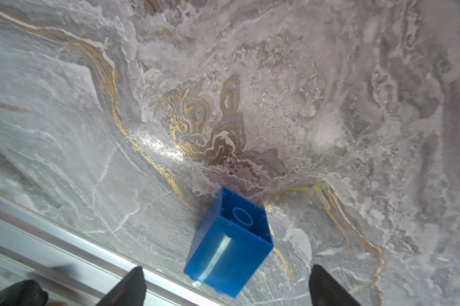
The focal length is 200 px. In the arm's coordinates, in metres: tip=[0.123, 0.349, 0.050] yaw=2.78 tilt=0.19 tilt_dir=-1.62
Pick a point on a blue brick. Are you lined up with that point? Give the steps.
Blue brick: at (228, 248)
Going straight down, the gripper lands at: (226, 267)
Gap right in the image: about 0.001 m
Gap up in the image: about 0.011 m
Image right, in the arm's axes = (cos(yaw), sin(yaw)) = (cos(2.78), sin(2.78)) = (-0.935, 0.354)
Image up, in the arm's axes = (-sin(yaw), cos(yaw)) = (-0.354, -0.935)
Move = gap right * image right + gap up * image up = 0.001 * (-0.935, 0.354) + 0.011 * (-0.354, -0.935) = (-0.005, -0.010) m
New position = tip + move = (0.123, 0.349) + (-0.005, -0.010) = (0.118, 0.339) m
Length of the move = sqrt((-0.005)^2 + (-0.010)^2) = 0.011 m
Lined up (within 0.02 m)? 0.011 < 0.02, so yes
